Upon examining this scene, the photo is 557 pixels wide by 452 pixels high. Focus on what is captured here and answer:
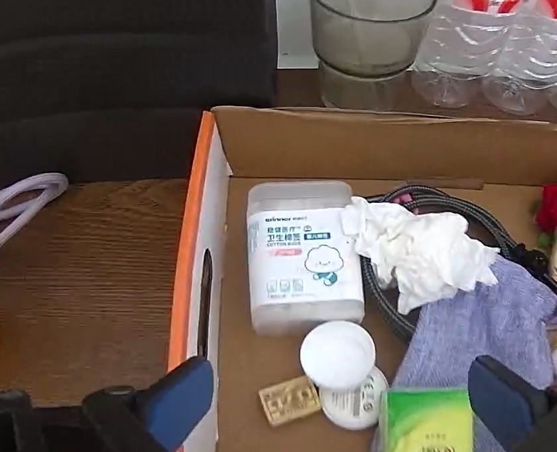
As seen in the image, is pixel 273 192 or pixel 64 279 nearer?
pixel 273 192

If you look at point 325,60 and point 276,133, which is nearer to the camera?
point 276,133

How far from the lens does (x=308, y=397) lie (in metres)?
0.27

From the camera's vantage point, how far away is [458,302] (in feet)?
0.89

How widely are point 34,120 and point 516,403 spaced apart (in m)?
0.33

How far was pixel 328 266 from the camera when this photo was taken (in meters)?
0.27

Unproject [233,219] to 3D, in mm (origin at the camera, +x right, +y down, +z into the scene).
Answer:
(-31, -5, 338)

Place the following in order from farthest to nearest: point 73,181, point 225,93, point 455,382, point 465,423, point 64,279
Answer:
point 73,181, point 64,279, point 225,93, point 455,382, point 465,423

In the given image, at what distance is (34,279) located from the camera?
1.062 ft

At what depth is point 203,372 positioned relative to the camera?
134mm

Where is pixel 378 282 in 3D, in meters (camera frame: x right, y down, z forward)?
(0.057, 0.033, 0.280)

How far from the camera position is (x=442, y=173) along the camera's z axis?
339mm

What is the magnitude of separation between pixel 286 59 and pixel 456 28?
0.15m

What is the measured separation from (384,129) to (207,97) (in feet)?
0.37

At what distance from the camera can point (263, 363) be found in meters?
0.29

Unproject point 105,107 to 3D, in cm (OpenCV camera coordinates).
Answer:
(-11.4, -7.7, 30.3)

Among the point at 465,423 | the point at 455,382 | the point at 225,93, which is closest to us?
the point at 465,423

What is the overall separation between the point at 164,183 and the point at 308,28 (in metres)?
0.17

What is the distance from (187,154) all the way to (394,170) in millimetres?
145

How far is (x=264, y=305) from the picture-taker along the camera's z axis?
0.27 m

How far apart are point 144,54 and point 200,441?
214 millimetres

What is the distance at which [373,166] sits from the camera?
1.100 ft

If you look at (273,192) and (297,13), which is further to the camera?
(297,13)
